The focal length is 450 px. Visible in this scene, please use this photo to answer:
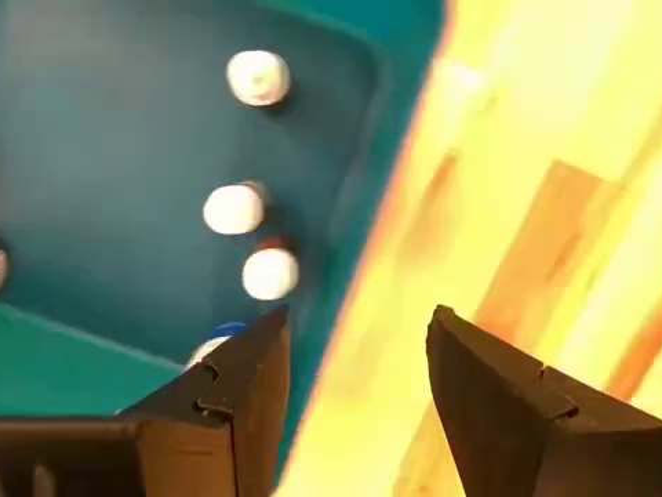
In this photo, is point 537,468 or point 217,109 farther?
point 217,109

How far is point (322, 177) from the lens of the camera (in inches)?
7.63

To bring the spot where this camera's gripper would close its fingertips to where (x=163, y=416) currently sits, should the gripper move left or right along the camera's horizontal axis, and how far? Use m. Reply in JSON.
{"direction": "left", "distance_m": 0.031}

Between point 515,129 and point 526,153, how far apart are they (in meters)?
0.012

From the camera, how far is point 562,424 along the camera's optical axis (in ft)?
0.185

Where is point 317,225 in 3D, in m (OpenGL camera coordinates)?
(-0.006, 0.010, -0.198)

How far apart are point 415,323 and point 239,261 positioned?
0.283 ft

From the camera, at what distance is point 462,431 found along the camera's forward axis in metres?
0.083

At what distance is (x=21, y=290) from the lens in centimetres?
20.8

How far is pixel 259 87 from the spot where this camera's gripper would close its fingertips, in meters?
0.089

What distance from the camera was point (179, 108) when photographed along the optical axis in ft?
0.621

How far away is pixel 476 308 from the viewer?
206 millimetres

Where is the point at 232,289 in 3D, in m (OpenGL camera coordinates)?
(-0.045, -0.019, -0.205)

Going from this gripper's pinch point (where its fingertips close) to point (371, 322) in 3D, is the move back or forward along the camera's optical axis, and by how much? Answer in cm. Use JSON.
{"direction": "forward", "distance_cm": 9.9}

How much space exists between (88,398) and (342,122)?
0.513ft

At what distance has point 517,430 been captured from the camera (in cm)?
6.5

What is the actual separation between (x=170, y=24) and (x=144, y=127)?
0.044 m

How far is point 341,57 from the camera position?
7.23 inches

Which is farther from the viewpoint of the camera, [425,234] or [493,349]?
[425,234]

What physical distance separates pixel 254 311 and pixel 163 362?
0.171 ft

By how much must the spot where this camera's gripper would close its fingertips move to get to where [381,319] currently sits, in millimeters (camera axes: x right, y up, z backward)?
(14, -13, -98)

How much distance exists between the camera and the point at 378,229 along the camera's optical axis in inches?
7.84

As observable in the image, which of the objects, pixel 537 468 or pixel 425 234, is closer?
pixel 537 468

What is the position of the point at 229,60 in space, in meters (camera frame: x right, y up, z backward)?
(-0.042, 0.078, -0.185)

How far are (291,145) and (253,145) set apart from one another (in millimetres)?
17
